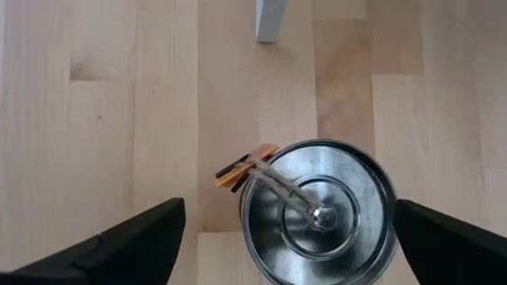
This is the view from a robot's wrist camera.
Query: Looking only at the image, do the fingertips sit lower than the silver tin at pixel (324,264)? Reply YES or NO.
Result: NO.
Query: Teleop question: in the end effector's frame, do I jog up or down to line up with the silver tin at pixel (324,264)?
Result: Down.
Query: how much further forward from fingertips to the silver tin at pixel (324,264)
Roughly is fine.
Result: About 0.01 m.
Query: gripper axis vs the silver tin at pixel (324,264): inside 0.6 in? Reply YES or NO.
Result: NO.
